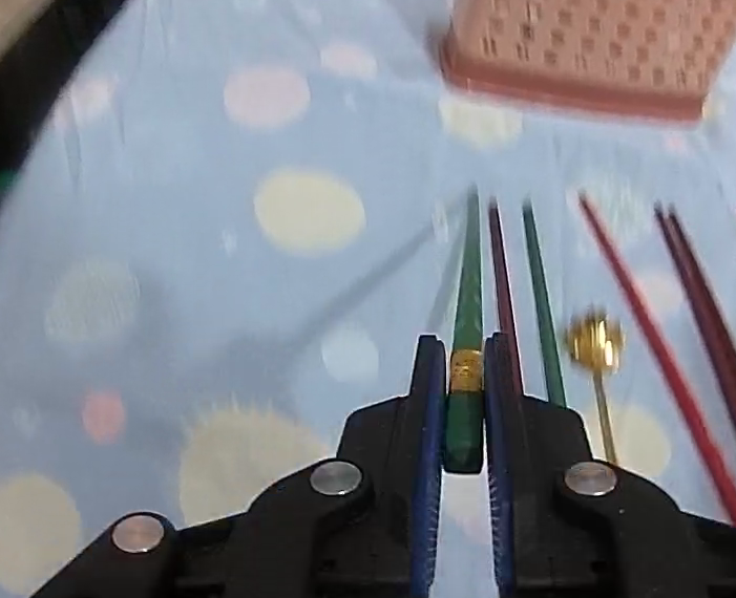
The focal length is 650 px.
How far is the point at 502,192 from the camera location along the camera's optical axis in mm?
329

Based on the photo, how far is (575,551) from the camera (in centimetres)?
6.9

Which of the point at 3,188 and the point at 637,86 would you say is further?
the point at 637,86

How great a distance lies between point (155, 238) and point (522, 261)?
0.573 feet

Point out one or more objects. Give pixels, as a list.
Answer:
- green chopstick (465, 344)

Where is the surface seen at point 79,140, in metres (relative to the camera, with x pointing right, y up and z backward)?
(-0.161, 0.080, -0.322)

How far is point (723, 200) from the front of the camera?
0.34 metres

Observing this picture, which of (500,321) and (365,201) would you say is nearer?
(500,321)

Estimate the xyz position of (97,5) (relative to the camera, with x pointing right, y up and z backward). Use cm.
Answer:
(-21.8, 21.3, -43.1)

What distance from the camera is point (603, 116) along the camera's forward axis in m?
0.37

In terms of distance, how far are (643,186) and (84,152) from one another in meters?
0.31

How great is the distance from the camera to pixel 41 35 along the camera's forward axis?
1.230 ft

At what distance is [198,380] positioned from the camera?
255 mm

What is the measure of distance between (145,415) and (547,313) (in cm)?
18.1

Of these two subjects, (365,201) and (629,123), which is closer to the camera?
(365,201)

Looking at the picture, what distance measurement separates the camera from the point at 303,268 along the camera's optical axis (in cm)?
29.1

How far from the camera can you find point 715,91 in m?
0.41

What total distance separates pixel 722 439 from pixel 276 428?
19.2 cm
